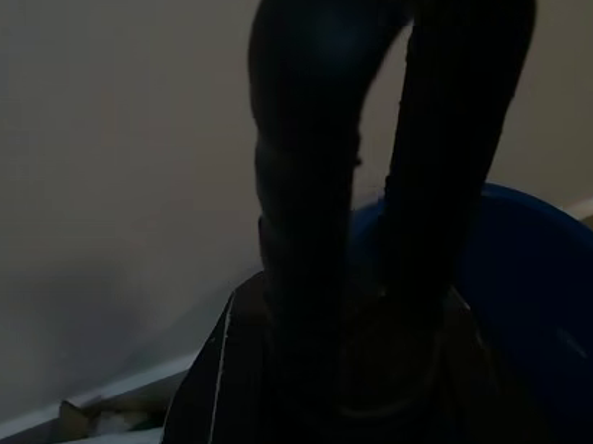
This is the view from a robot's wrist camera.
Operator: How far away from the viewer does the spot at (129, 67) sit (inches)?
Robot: Roughly 14.2 inches from the viewpoint.
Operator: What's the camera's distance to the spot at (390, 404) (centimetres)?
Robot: 7.0 centimetres, roughly.
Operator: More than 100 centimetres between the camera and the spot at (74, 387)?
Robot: no
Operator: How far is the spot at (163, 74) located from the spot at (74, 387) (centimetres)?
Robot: Roughly 43.0 centimetres.
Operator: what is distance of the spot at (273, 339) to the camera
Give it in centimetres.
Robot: Around 6.9 centimetres.
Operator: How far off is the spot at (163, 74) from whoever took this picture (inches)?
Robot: 14.7 inches, roughly.
